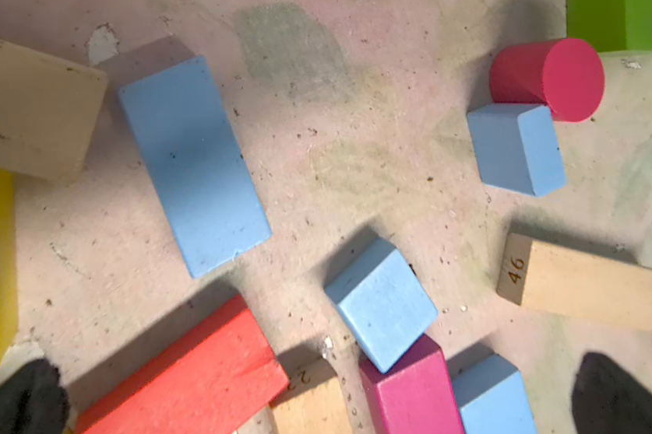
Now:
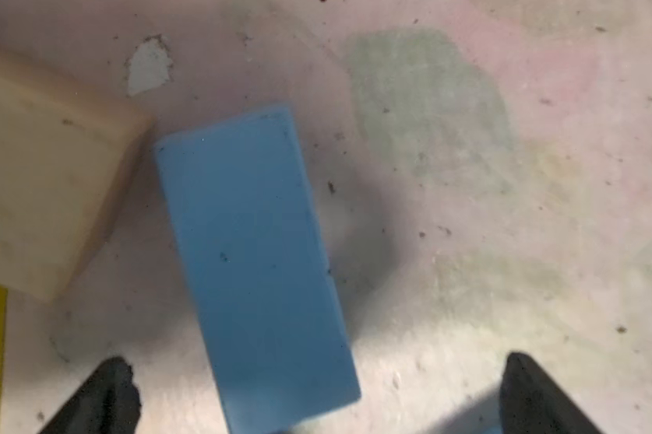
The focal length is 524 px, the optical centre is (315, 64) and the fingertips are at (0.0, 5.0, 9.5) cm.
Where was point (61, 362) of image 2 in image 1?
[60, 260]
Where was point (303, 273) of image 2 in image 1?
[226, 160]
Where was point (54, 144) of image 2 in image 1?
[64, 83]
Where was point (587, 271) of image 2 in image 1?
[404, 145]
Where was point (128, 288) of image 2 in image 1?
[104, 201]
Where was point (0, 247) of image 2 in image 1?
[34, 152]
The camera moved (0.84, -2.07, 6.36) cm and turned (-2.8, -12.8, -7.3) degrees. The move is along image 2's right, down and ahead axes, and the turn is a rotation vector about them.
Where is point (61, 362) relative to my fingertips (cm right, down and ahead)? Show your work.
Match in image 1: (60, 260)
Lens distortion: small
Without the rotation = (60, 260) rotated by (2.8, 12.8, 7.3) degrees = (176, 193)
Shift in y = 193 - 362 = -169 px
Pixels from centre = 193 - 64 = 129 px
Depth = (focal length * move down - pixels from centre * move ahead) / shift = (524 * (-2.07) - 129 * 6.36) / (-169) = (-1084.68 - 820.44) / (-169) = -1905.12 / (-169) = 11.3 cm
Right of the camera ≈ -5.4 cm
Down from the camera ≈ 6.0 cm
From the fingertips = (right, down, depth) - fingertips = (-5.4, 6.0, 11.3) - (0.0, 5.0, 9.5) = (-5.4, 1.0, 1.8) cm
Would the fingertips close on that exact spot? no
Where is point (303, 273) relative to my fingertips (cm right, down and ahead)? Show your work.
Match in image 1: (226, 160)
Lens distortion: small
Without the rotation = (226, 160) rotated by (2.8, 12.8, 7.3) degrees = (334, 128)
Shift in y = 128 - 273 = -145 px
Pixels from centre = 128 - 64 = 64 px
Depth = (focal length * move down - pixels from centre * move ahead) / shift = (524 * (-2.07) - 64 * 6.36) / (-145) = (-1084.68 - 407.04) / (-145) = -1491.72 / (-145) = 10.3 cm
Right of the camera ≈ -0.2 cm
Down from the camera ≈ 3.8 cm
From the fingertips = (right, down, depth) - fingertips = (-0.2, 3.8, 10.3) - (0.0, 5.0, 9.5) = (-0.2, -1.2, 0.8) cm
Would the fingertips close on that exact spot? maybe
